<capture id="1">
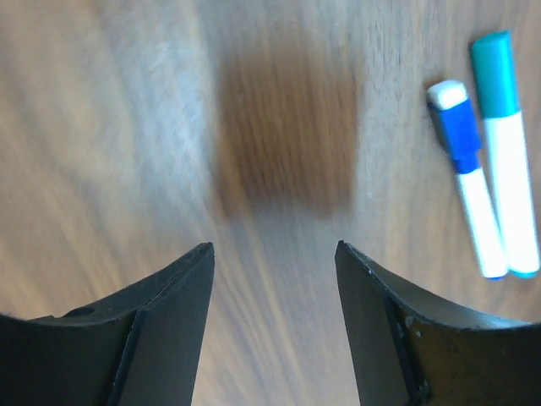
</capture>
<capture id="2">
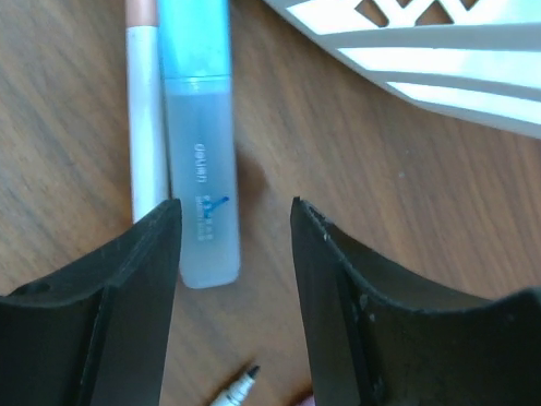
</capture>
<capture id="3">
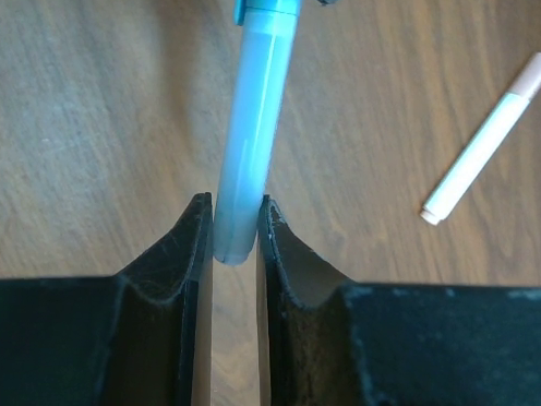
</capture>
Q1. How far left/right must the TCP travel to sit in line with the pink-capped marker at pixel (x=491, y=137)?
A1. right 0.154 metres

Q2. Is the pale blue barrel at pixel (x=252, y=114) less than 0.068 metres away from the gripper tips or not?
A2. yes

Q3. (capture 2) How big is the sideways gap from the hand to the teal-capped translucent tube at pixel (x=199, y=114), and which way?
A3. left 0.012 metres

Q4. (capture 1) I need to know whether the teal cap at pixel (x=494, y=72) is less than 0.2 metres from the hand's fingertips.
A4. yes

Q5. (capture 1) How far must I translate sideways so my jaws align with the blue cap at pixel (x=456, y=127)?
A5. right 0.073 metres

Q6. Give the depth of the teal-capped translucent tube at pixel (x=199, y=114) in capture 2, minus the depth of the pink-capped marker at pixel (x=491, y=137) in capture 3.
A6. -0.111 metres

